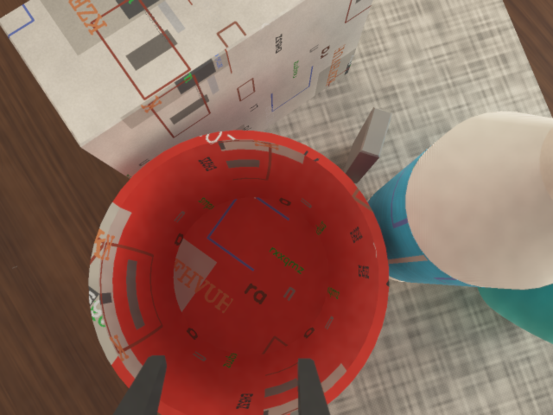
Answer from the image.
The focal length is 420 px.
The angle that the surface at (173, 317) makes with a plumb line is 16 degrees.
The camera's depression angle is 81 degrees.
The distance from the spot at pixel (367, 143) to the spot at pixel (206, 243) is 4.4 inches.
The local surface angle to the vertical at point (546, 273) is 27 degrees.
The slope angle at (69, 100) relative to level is 0 degrees.
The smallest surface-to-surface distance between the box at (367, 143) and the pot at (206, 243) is 0.8 inches.
